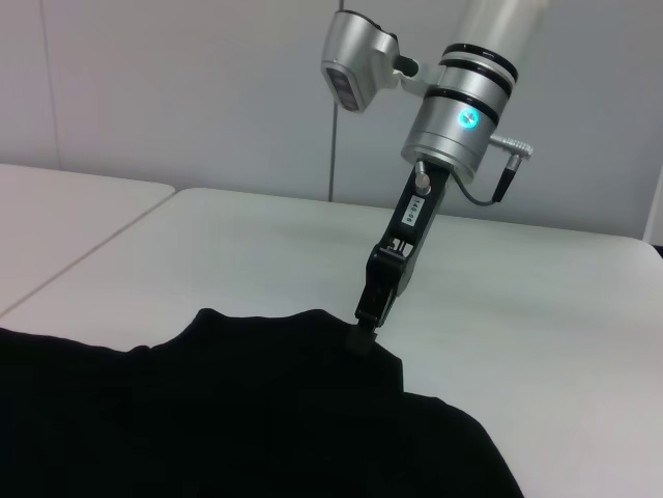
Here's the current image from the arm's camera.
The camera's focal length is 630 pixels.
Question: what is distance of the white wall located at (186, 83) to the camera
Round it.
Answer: The white wall located at (186, 83) sits about 77 centimetres away.

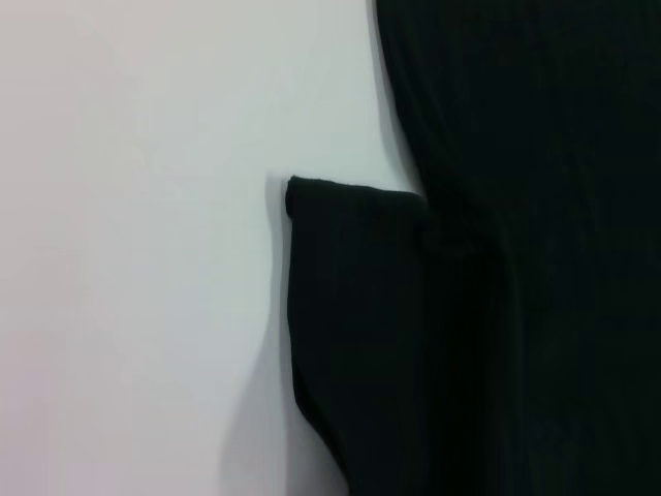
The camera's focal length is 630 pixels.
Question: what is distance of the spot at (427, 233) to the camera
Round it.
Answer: The spot at (427, 233) sits about 29 centimetres away.

